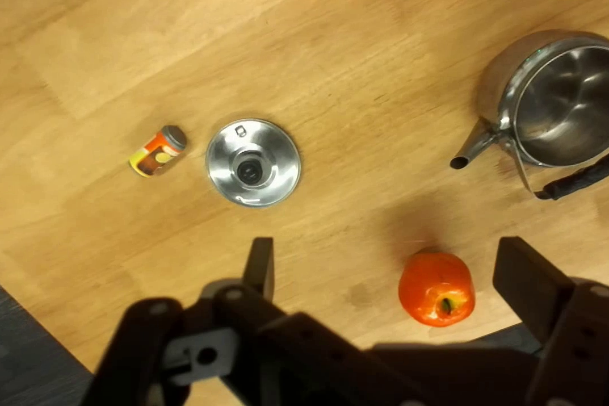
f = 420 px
To grasp the red-orange apple @ (x=437, y=289), the gripper must open about 74 mm.
A gripper closing on the small orange-and-yellow cylinder @ (x=158, y=151) needs an opening of about 26 mm.
The segment joining the small orange-and-yellow cylinder @ (x=158, y=151) and the tea pot @ (x=511, y=86) has a length of 315 mm.
When the lid @ (x=253, y=162) and the tea pot @ (x=511, y=86) are compared by camera distance, the farther is the lid.
Measured from the camera, the small orange-and-yellow cylinder @ (x=158, y=151) is 395 mm away.
Lengthwise, the small orange-and-yellow cylinder @ (x=158, y=151) comes in at around 61 mm.
